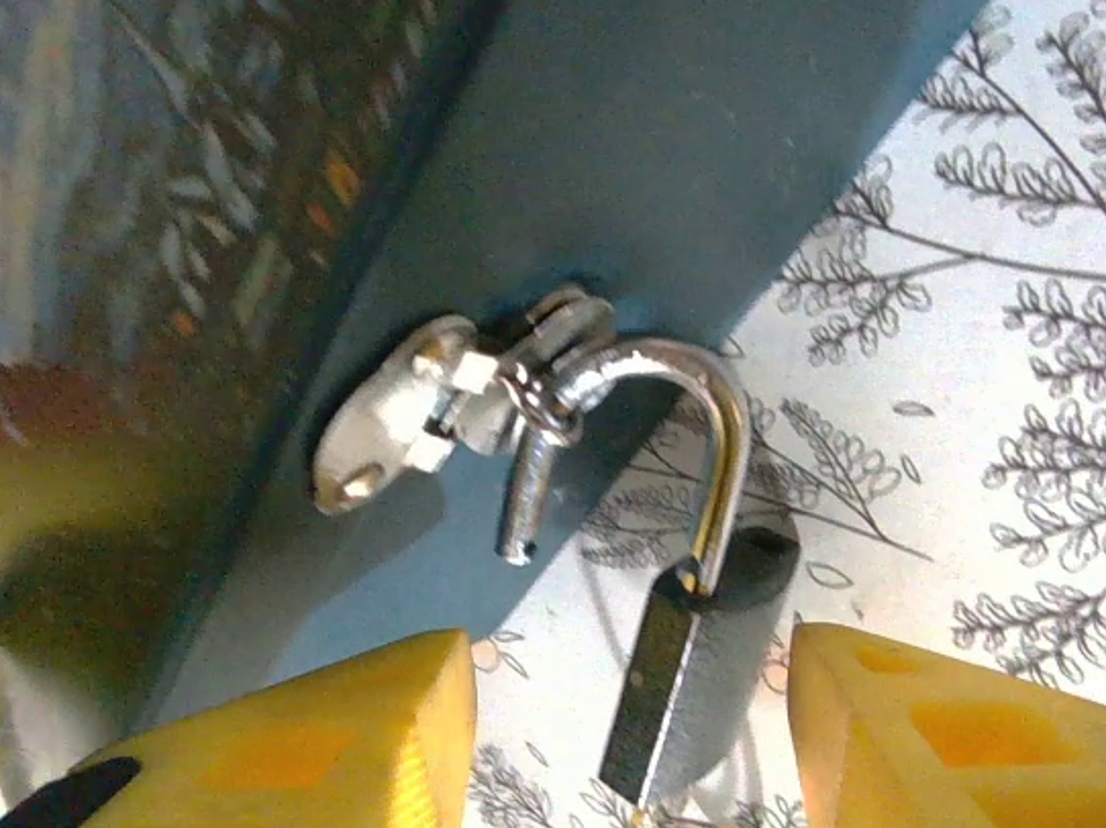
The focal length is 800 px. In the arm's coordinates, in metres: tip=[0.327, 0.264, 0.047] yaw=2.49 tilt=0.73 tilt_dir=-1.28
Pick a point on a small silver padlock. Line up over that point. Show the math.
Small silver padlock: pixel (666, 694)
Where the gripper would land: (649, 657)
Error right in the picture ≈ 0.002 m
Error up in the picture ≈ -0.005 m
Picture right, in the arm's axes = (cos(yaw), sin(yaw)) = (cos(2.49), sin(2.49)) = (-0.795, 0.606)
Picture up, in the arm's axes = (-sin(yaw), cos(yaw)) = (-0.606, -0.795)
Move = error right · picture right + error up · picture up = 0.002 · (-0.795, 0.606) + (-0.005) · (-0.606, -0.795) = (0.001, 0.005) m
Target = tip + move = (0.327, 0.264) + (0.001, 0.005) = (0.328, 0.269) m
Distance to move = √(0.001² + 0.005²) = 0.005 m
Lined up before the move (within 0.02 m)? 0.005 < 0.02, so yes
